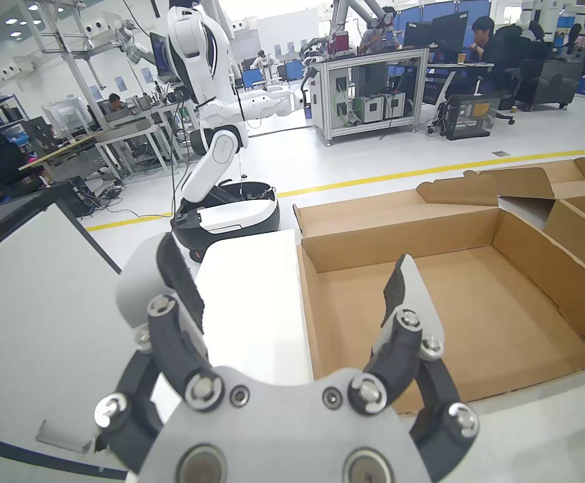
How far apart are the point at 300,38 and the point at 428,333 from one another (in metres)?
5.714

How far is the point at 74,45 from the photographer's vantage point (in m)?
3.046

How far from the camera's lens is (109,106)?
3.330 meters

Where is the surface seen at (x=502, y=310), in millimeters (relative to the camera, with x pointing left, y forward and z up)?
(-274, 257, -83)

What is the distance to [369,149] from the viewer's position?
2.504 meters

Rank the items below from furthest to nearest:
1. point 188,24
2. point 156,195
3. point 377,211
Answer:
point 156,195 → point 188,24 → point 377,211

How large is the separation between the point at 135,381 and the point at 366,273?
327mm

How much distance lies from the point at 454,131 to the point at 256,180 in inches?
93.31

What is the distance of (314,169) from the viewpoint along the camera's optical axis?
2.352 m

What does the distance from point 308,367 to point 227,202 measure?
134.8 centimetres

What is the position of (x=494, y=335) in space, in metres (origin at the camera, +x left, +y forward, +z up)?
(-0.243, 0.237, -0.106)

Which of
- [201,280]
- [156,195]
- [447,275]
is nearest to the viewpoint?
[447,275]

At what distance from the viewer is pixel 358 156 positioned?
2.425 meters

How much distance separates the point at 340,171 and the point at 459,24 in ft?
6.161

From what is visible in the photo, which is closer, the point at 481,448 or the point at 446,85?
the point at 481,448

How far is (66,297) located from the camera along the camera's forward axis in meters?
0.367

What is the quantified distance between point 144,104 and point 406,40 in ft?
12.459

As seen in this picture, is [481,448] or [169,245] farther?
[481,448]

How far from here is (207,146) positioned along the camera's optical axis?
1.196 meters

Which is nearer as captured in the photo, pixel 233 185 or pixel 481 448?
pixel 481 448

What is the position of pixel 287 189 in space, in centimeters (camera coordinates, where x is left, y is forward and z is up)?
(-2.5, 212.7, 53.2)

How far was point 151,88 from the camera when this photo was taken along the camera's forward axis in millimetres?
4087

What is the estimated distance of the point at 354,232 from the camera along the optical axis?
1.078 ft
